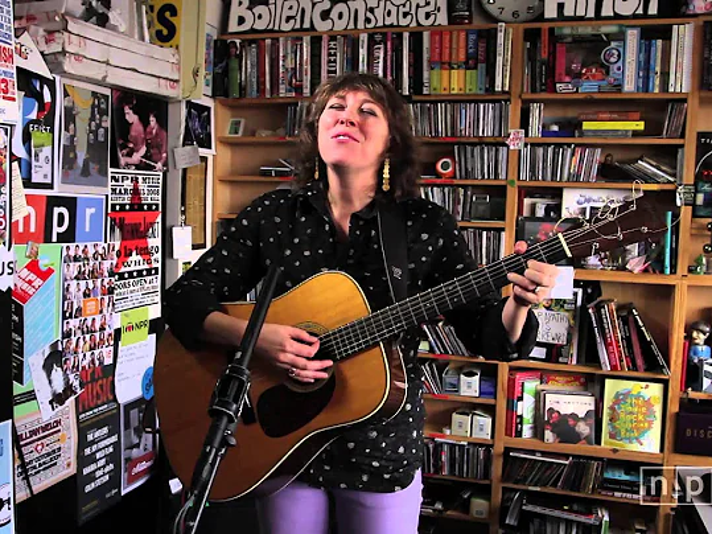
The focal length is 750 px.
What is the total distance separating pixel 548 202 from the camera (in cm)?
333

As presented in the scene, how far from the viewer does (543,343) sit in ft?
10.9

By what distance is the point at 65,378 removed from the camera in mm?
2570

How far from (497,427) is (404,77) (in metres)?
1.58

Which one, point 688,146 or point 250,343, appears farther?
point 688,146

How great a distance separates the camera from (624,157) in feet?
11.0

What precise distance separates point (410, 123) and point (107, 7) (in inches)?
62.9

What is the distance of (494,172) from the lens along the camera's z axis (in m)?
3.31

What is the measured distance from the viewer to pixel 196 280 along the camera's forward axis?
1.53m

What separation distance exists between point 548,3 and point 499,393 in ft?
5.42

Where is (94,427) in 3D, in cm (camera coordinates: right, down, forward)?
(-97, 60, 275)

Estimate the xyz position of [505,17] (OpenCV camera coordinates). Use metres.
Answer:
(0.64, -1.07, 3.27)

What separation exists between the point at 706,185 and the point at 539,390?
1.09m

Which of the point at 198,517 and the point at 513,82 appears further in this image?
the point at 513,82

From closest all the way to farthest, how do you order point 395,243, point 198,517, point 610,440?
point 198,517 < point 395,243 < point 610,440

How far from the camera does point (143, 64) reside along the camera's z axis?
279 cm

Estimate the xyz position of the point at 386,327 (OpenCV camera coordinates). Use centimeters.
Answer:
(6, 12, 146)

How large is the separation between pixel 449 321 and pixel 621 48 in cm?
208

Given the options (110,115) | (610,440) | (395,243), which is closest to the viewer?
(395,243)

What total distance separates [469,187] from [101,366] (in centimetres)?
175

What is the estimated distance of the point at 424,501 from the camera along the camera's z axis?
136 inches

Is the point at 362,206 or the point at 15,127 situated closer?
the point at 362,206

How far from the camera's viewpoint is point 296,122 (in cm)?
350
